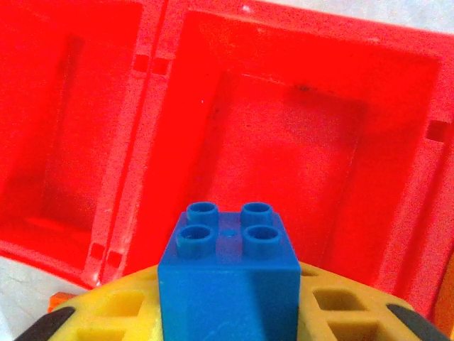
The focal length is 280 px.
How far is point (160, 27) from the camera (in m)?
0.118
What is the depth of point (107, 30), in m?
0.167
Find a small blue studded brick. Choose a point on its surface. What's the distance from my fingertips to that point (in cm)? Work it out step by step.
Where the fingertips would meet: pixel (228, 276), depth ≈ 9.3 cm
Small blue studded brick: pixel (229, 271), depth ≈ 5.7 cm
Forward = object depth - fingertip depth = 5.7 - 9.3 = -3.6 cm
Right of the fingertips ≈ 0.0 cm
Down from the fingertips ≈ -1.5 cm
Straight-line distance = sqrt(forward^2 + right^2 + down^2) = sqrt((-3.6)^2 + 0.0^2 + (-1.5)^2) = 3.9 cm
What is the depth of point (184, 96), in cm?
14.1
